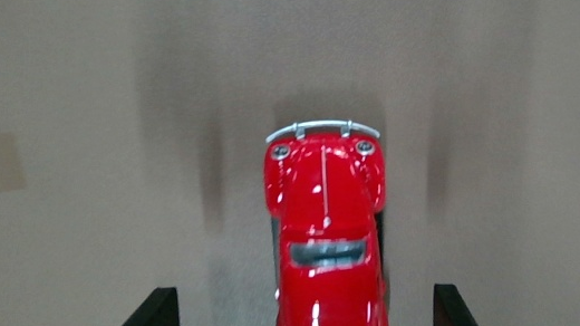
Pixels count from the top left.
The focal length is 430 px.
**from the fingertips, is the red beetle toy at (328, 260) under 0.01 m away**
Nope.

